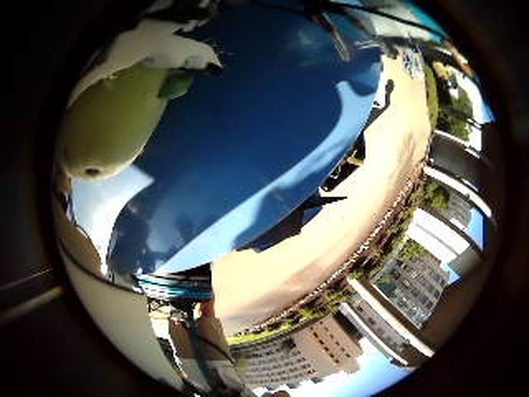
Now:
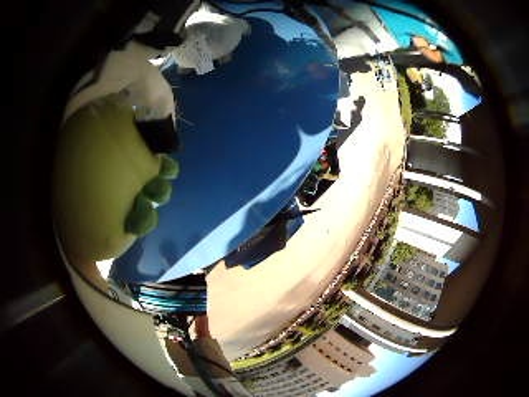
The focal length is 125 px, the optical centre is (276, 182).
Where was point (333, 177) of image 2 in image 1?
[357, 162]
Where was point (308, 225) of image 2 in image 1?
[324, 210]
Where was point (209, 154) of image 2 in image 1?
[205, 113]
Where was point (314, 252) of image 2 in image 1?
[327, 237]
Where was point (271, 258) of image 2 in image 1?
[283, 243]
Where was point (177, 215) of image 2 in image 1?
[164, 203]
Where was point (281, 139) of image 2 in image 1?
[317, 100]
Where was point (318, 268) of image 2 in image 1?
[328, 254]
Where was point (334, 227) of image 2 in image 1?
[350, 214]
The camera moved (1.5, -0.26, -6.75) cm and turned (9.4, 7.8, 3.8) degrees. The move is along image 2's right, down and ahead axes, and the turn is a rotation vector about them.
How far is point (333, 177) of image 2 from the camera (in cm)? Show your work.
In image 1: (357, 162)
Lens distortion: too large to triangulate
Estimated depth ≈ 107.5 cm
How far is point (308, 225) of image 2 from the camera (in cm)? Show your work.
In image 1: (324, 210)
Lens distortion: small
Without the rotation = (324, 210) rotated by (-9.4, -7.8, -3.8) degrees = (310, 228)
Disparity in y = 228 - 225 = 3 px, too small to triangulate
Estimated depth ≈ 153.1 cm
